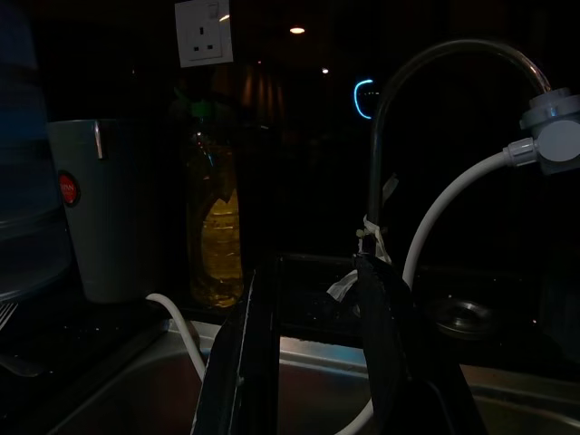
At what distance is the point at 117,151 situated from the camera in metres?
0.44

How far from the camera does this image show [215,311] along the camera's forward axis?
47.7 cm

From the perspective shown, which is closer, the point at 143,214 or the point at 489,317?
the point at 489,317

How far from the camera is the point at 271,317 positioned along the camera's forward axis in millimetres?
77

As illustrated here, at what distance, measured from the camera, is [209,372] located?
6.8 cm

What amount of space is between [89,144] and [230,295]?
0.25m

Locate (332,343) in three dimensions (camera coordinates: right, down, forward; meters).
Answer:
(0.049, 0.152, 0.413)

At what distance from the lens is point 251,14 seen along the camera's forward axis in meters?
0.46

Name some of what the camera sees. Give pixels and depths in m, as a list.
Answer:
- faucet (376, 161): 0.391 m

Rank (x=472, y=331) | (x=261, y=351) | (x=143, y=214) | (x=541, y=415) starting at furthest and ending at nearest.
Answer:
(x=143, y=214), (x=472, y=331), (x=541, y=415), (x=261, y=351)

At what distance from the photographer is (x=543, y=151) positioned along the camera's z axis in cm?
25.8

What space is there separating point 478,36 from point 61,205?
0.59 metres

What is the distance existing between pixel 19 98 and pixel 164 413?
48.1 cm

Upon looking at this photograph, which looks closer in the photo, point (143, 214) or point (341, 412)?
point (341, 412)

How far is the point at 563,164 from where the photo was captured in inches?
10.23

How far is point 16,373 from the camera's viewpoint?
13.65 inches

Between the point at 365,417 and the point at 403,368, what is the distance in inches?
14.31

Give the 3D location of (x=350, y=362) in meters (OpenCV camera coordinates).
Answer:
(0.066, 0.166, 0.395)
